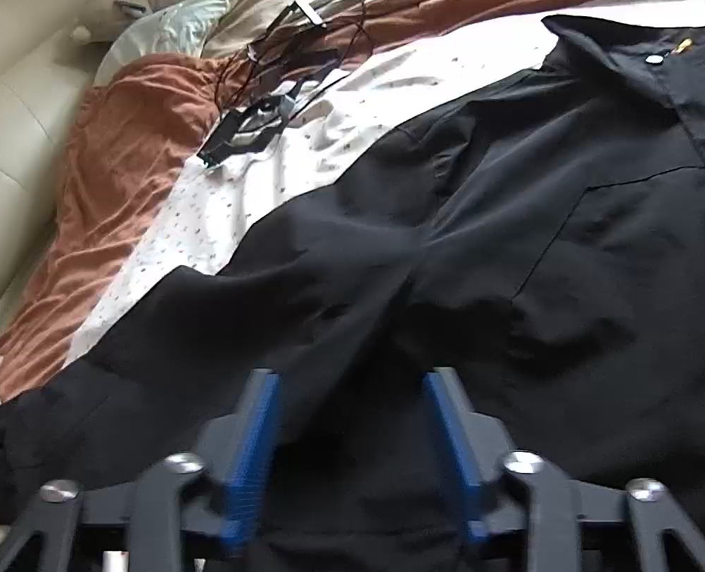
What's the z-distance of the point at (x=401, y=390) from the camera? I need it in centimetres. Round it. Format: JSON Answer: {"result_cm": 20}
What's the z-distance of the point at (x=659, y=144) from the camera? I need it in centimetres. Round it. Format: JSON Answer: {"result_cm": 21}
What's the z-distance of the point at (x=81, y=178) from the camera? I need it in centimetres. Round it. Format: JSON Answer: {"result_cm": 67}
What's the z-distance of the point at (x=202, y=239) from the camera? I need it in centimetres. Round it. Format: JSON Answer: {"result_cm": 43}
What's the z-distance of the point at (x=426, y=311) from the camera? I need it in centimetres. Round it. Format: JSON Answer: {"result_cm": 21}
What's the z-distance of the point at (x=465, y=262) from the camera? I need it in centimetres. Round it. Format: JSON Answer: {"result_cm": 22}
